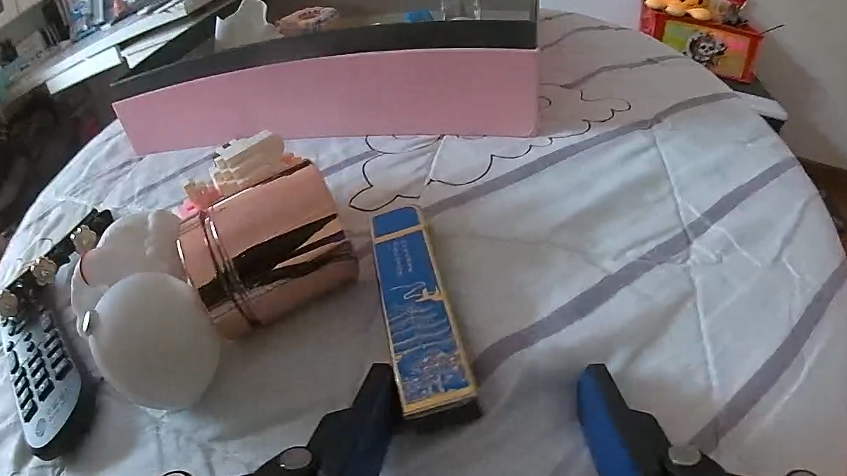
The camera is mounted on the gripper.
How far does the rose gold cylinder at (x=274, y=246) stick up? 3.6 cm.
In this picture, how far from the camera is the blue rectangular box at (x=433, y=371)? 10.5 cm.
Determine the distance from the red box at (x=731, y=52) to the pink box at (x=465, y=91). 111.0 cm.
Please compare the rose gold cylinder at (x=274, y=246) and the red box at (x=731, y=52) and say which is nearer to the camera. The rose gold cylinder.
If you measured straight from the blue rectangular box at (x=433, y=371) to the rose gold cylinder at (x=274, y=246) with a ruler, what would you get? 5.9 cm.
